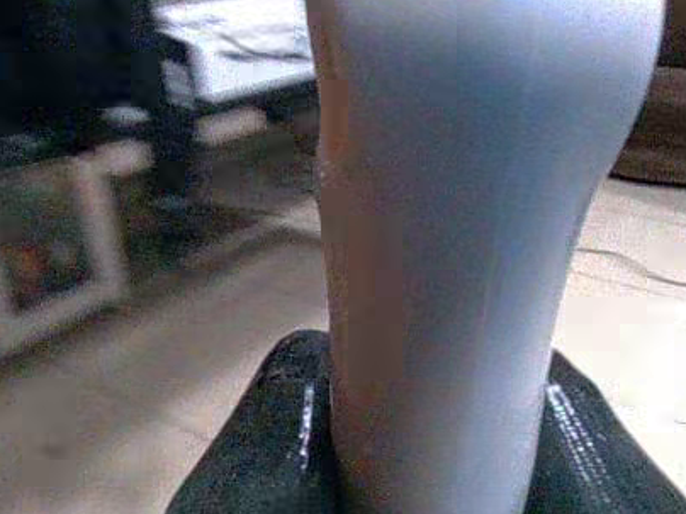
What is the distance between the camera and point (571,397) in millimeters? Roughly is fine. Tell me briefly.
Estimated at 68 millimeters.
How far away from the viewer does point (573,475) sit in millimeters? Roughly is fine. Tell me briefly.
Estimated at 59 millimeters.
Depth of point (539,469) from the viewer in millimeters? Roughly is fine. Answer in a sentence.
That's 61 millimeters.
